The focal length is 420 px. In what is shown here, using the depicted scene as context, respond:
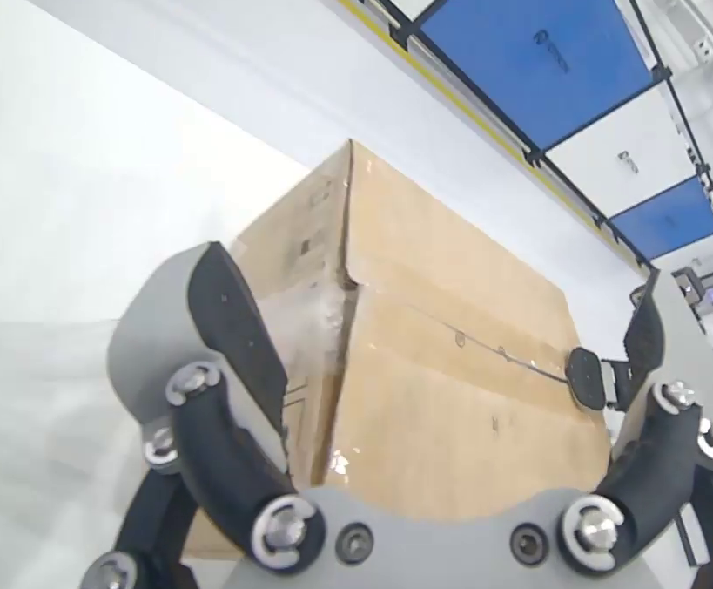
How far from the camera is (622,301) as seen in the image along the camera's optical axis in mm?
3331

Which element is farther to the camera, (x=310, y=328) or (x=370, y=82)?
(x=370, y=82)

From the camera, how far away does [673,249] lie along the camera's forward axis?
3.876 metres

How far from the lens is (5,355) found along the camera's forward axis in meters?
0.276

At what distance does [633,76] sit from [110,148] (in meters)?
3.047

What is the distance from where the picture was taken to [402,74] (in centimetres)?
206.5

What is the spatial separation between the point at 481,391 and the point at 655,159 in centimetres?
364.0

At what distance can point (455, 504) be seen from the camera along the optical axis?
22.2cm

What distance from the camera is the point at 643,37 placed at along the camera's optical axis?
6.869ft

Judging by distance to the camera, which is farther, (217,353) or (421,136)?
(421,136)

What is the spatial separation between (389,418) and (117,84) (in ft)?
1.196

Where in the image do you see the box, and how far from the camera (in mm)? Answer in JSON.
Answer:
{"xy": [433, 348], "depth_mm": 251}

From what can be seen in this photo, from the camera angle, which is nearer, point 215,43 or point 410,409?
point 410,409

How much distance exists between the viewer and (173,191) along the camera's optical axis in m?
0.377

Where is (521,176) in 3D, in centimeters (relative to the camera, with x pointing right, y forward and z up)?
(115.1, 271.7, 82.5)

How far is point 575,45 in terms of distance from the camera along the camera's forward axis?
2144 millimetres

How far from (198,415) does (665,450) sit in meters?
0.085

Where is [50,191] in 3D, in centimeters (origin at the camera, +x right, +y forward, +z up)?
(-21.2, 31.8, 7.2)
